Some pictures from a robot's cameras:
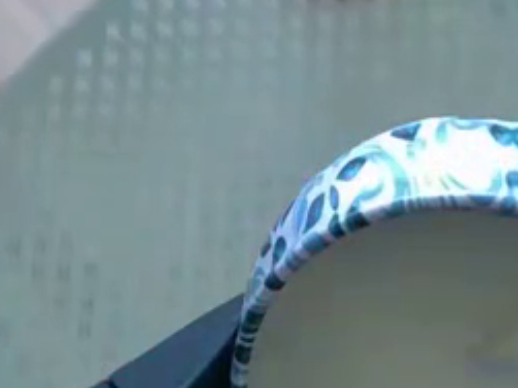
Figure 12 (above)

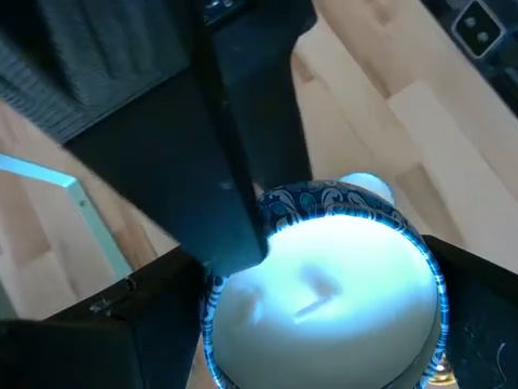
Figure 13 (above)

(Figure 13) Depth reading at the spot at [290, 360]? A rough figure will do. ~96 mm
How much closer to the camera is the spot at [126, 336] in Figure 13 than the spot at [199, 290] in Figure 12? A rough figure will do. 202 mm
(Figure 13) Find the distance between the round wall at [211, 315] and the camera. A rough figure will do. ~83 mm
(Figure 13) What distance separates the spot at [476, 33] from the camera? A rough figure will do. ~306 mm
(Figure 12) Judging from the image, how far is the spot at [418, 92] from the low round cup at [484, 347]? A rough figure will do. ~185 mm
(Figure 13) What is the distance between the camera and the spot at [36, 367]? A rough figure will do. ~41 mm
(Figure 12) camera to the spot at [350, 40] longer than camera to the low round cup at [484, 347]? yes
